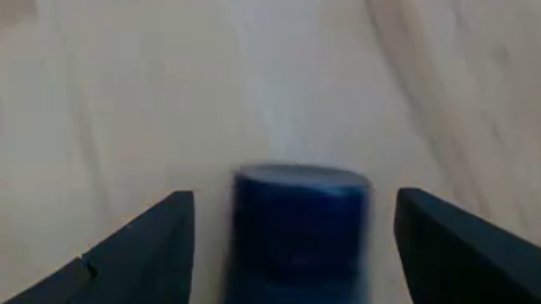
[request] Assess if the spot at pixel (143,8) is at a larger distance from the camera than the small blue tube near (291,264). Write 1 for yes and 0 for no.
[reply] 1
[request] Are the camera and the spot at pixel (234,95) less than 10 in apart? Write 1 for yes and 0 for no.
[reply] 1
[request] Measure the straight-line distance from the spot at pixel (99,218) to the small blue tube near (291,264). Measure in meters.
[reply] 0.055 m.
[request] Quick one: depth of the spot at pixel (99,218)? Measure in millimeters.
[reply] 134 mm.
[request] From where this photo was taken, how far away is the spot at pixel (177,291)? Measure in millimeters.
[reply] 92 mm.
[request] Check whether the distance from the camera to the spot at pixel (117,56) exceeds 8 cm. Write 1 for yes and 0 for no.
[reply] 1
